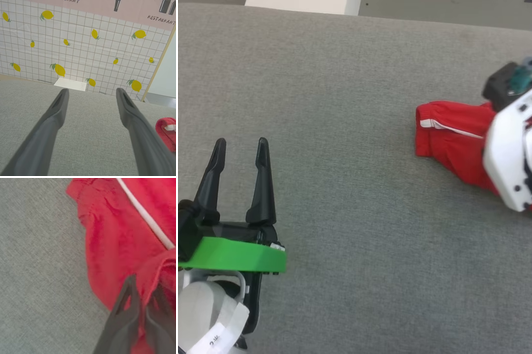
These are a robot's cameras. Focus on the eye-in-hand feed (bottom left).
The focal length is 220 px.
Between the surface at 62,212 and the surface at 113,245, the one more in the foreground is the surface at 113,245.
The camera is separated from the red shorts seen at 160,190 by 4.6 in.
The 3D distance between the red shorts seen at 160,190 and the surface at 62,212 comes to 3.0 in.
